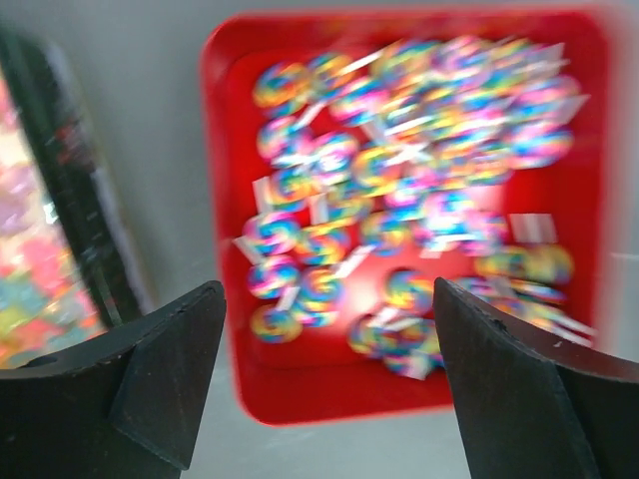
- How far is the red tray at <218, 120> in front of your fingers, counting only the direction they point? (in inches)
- 3.5 in.
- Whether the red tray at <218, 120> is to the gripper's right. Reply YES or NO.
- NO.
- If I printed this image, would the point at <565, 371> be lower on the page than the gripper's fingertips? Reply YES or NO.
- YES.
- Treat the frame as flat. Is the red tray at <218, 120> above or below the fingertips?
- Above.
